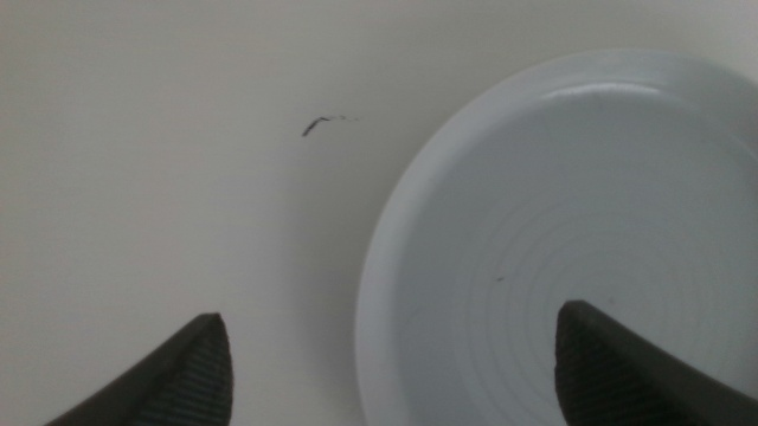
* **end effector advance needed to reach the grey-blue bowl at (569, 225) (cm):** 8
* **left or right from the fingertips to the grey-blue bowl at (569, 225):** right
